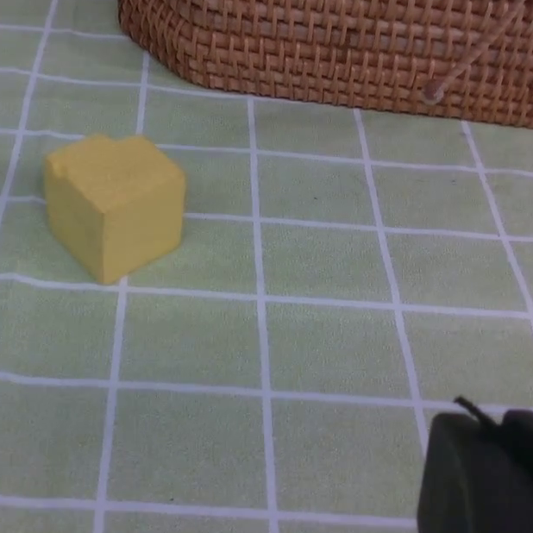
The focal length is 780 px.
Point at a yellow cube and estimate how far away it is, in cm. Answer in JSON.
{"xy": [114, 205], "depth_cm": 23.9}
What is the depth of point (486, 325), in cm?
26.6
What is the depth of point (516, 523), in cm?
8.4
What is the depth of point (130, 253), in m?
0.259
